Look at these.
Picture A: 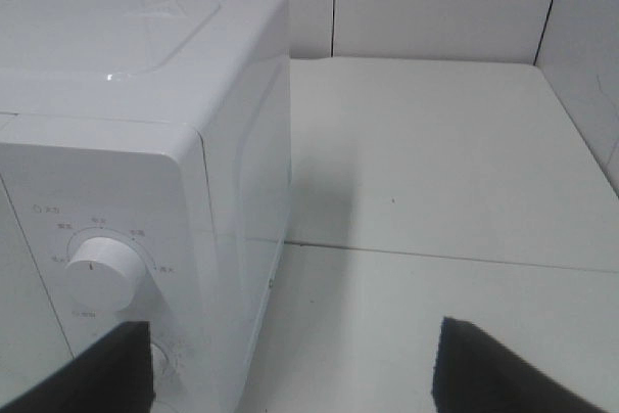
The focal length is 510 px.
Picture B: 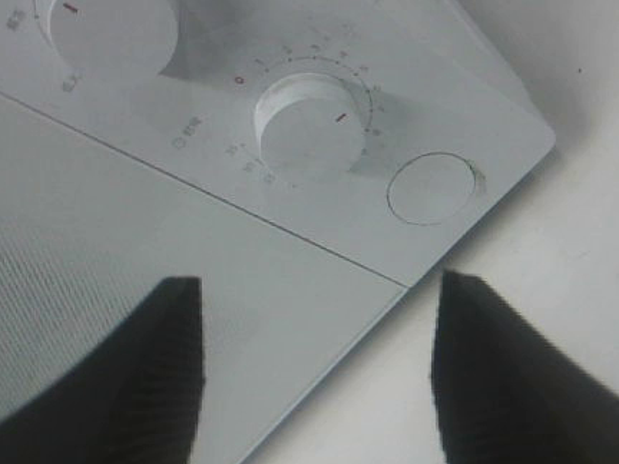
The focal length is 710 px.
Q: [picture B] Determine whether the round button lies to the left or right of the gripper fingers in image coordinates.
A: right
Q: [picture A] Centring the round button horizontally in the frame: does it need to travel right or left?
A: right
